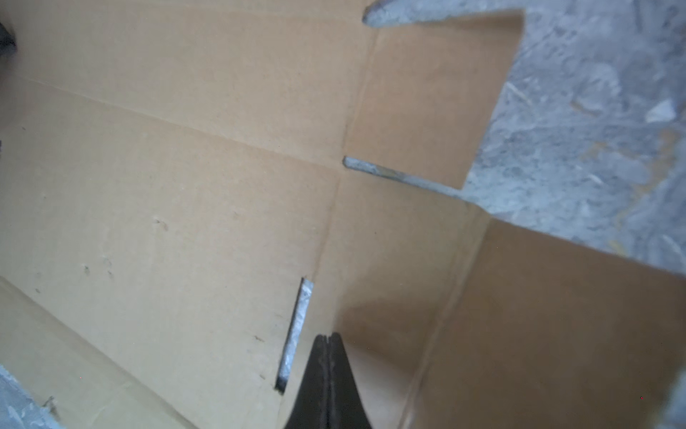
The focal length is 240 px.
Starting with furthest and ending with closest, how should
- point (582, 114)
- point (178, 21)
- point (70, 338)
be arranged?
point (70, 338) → point (178, 21) → point (582, 114)

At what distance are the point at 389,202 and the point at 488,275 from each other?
0.043 meters

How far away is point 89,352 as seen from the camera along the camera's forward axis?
0.168m

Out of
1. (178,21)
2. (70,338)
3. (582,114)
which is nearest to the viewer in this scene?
(582,114)

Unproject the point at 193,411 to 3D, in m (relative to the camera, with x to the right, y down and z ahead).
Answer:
(-0.076, 0.108, 0.137)

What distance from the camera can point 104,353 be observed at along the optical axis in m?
0.162

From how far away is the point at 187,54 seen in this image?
0.384 feet

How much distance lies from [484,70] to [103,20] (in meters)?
0.195

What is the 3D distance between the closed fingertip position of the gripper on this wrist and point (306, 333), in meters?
0.020

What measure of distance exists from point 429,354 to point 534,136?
8.4 cm

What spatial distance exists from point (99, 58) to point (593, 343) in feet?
0.848

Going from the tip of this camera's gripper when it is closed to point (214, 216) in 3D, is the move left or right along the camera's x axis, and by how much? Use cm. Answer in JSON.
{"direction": "left", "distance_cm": 5.5}

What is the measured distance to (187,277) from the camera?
0.130 metres

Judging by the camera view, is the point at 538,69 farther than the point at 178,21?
No

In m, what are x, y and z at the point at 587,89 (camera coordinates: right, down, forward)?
(0.080, -0.035, 0.073)

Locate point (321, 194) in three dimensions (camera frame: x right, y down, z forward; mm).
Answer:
(-2, -6, 102)

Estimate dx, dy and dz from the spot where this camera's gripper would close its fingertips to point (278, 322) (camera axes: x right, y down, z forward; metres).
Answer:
(-0.022, 0.000, 0.021)

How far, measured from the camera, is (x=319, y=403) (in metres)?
0.062

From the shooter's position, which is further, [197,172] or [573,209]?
[197,172]

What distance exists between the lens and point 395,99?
9.0cm

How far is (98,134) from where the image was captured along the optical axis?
0.144 meters

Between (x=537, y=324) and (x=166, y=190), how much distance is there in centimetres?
17.3

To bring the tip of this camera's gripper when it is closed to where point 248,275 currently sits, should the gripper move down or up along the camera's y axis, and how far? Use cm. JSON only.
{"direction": "up", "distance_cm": 2.1}

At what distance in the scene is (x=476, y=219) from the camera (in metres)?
0.086

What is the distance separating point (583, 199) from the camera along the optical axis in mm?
76

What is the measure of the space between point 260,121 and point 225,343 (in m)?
0.107

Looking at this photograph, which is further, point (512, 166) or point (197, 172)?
point (197, 172)
